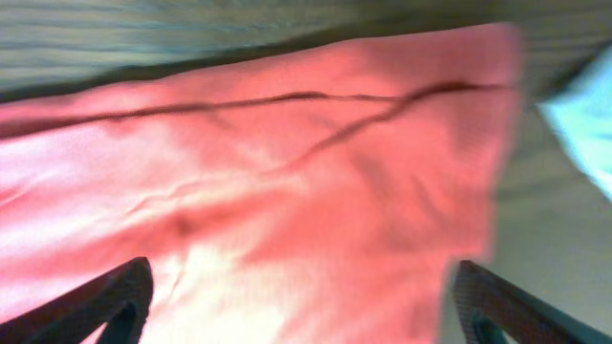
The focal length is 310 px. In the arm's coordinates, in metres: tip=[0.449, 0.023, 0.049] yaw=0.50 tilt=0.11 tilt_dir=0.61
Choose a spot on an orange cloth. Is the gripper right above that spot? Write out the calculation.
Orange cloth: pixel (288, 172)
Spot straight below the gripper: (290, 193)
Error right in the picture ≈ -0.001 m
Error up in the picture ≈ 0.011 m
Picture right, in the arm's axes = (cos(yaw), sin(yaw)) = (cos(0.50), sin(0.50)) = (0.878, 0.479)
Picture up, in the arm's axes = (-sin(yaw), cos(yaw)) = (-0.479, 0.878)
Move = error right · picture right + error up · picture up = -0.001 · (0.878, 0.479) + 0.011 · (-0.479, 0.878) = (-0.006, 0.009) m
Goal = tip + move = (0.449, 0.023) + (-0.006, 0.009) = (0.443, 0.032) m
Length of the move = √((-0.006)² + 0.009²) = 0.011 m
Lined up (within 0.02 m)? 0.011 < 0.02, so yes
